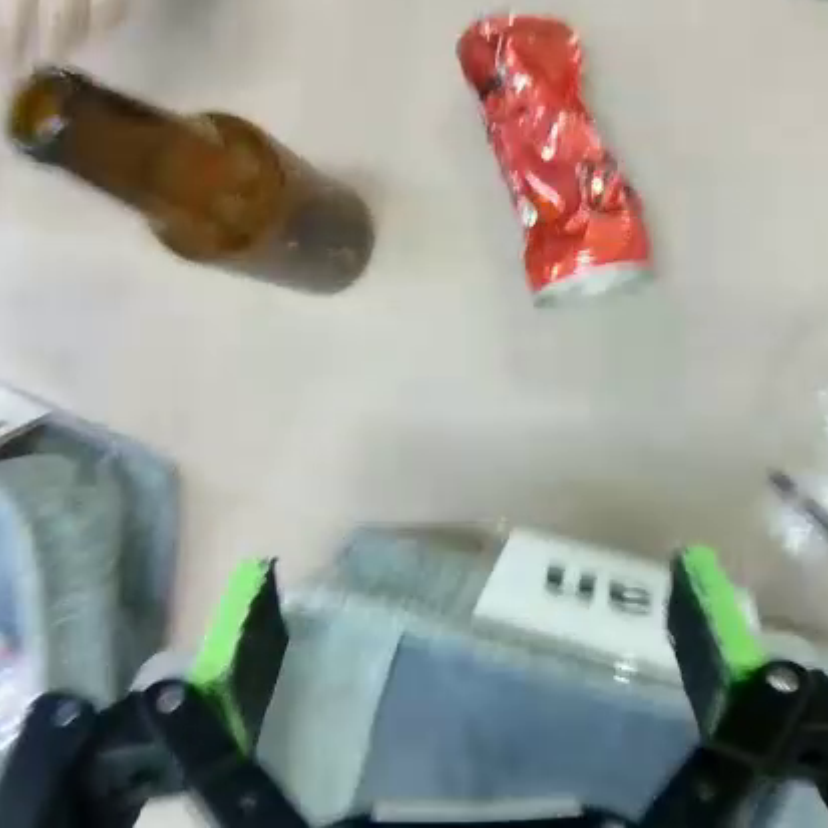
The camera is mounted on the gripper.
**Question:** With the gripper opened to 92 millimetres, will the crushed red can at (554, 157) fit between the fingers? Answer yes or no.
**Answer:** yes

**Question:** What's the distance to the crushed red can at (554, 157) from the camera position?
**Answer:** 276 millimetres, roughly.

